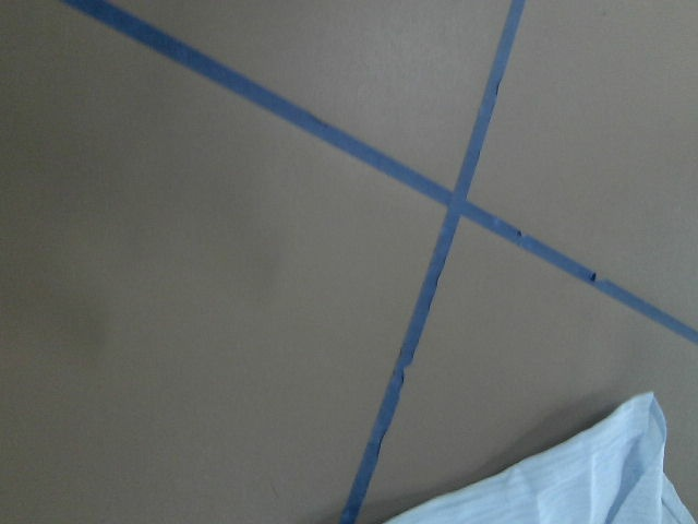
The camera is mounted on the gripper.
depth of point (x=471, y=193):
11 inches
spatial distance point (x=456, y=302) to point (x=135, y=84):
7 inches
Distance (point (x=471, y=193), point (x=136, y=301)):
7 inches
point (x=165, y=206) → point (x=661, y=214) length:
12 inches
